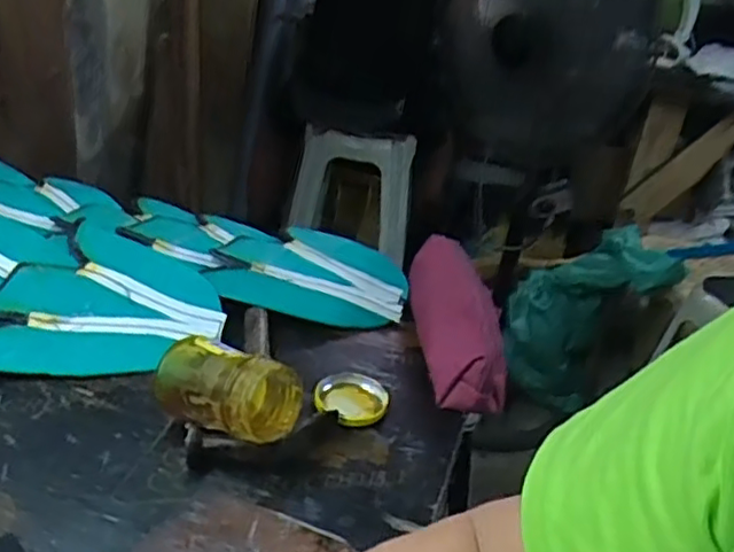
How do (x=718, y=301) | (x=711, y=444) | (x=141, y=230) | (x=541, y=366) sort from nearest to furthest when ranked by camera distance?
(x=711, y=444) → (x=141, y=230) → (x=718, y=301) → (x=541, y=366)

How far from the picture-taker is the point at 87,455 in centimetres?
51.9

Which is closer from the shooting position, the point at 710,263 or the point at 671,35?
the point at 710,263

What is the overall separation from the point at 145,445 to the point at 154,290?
0.179 meters

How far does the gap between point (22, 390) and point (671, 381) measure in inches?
19.19

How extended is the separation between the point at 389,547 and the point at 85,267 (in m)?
0.469

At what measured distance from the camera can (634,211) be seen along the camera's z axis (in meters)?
1.800

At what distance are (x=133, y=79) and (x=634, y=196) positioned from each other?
177.9 centimetres

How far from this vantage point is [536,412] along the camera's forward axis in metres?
1.633

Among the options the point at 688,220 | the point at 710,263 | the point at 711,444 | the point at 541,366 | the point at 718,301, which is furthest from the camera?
the point at 688,220

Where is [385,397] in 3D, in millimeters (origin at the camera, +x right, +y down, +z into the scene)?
(16, 101, 601)

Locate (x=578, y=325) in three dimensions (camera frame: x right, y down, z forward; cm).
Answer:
(47.3, 11.0, 160.2)

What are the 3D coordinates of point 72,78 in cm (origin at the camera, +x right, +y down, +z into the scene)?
(-90.5, -60.7, 223.6)

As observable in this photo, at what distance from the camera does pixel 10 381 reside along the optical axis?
1.873 feet

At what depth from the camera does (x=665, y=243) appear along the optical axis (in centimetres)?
160.7

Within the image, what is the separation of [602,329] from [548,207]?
0.315 m

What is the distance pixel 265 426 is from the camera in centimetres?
51.4

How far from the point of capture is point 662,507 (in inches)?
9.16

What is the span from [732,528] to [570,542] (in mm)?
74

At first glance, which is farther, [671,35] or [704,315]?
[671,35]

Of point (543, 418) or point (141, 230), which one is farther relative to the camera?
point (543, 418)

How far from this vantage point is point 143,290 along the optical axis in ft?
2.199

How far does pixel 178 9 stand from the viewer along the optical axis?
106.97 inches
